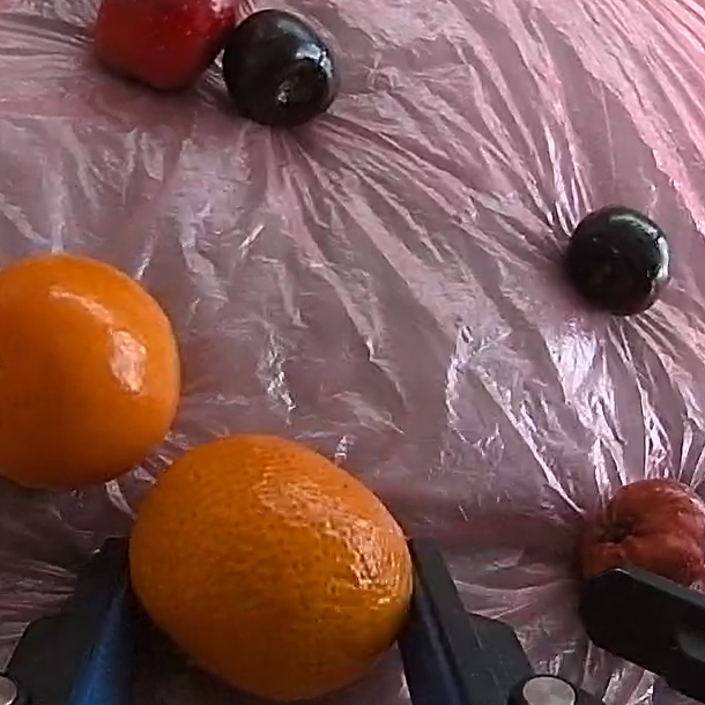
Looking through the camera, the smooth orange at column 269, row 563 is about 3.6 inches away.
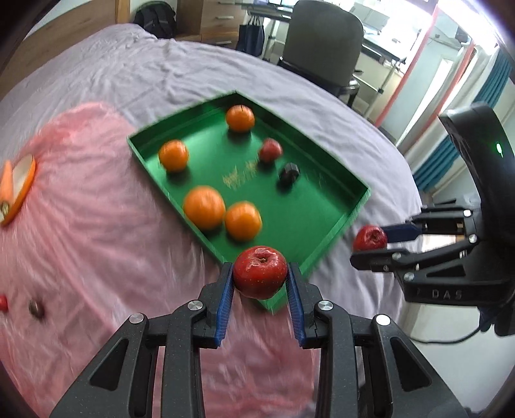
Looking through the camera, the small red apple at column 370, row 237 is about 5.9 inches away.
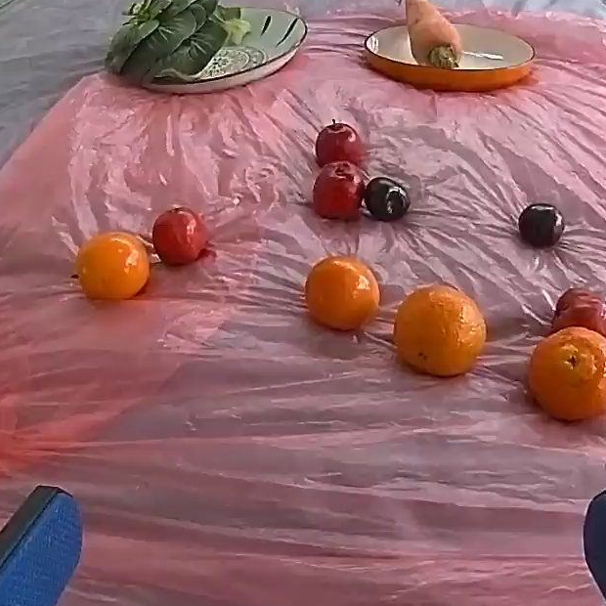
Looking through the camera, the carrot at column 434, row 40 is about 19.9 inches away.
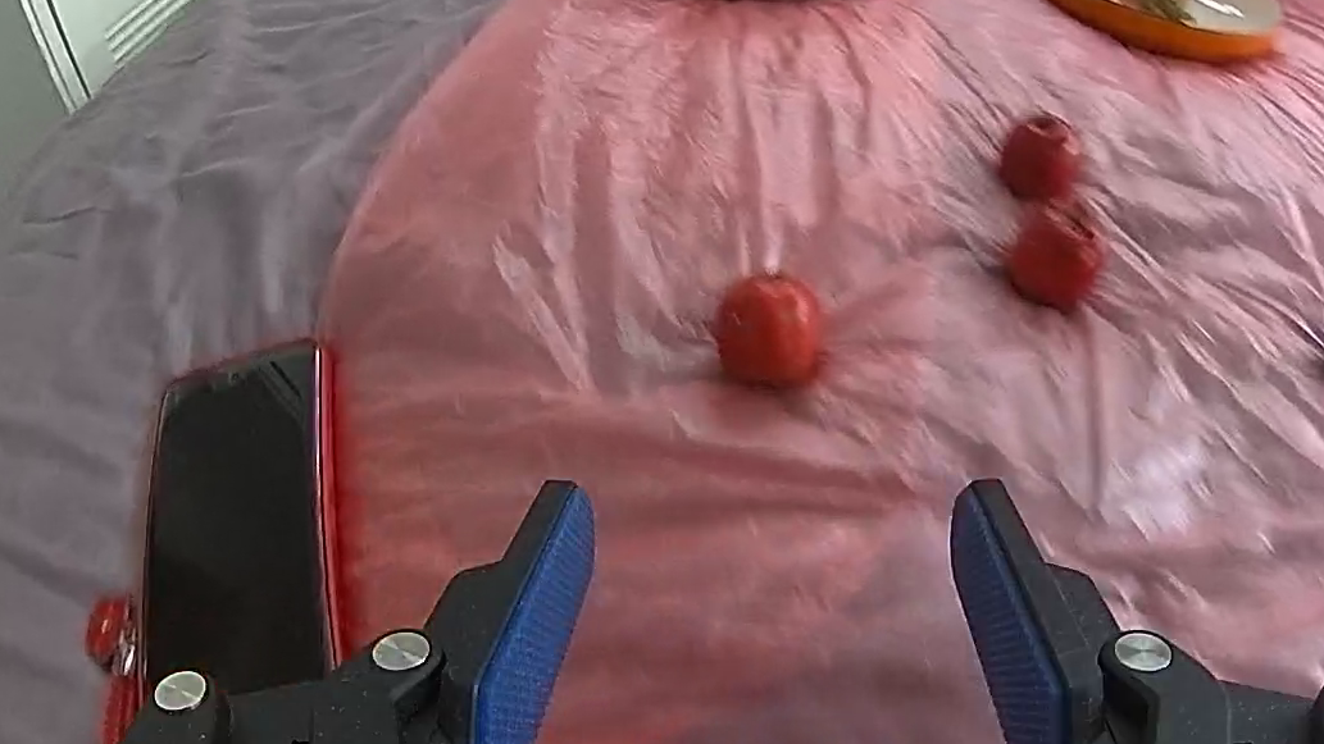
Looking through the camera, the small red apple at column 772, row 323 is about 8.5 inches away.
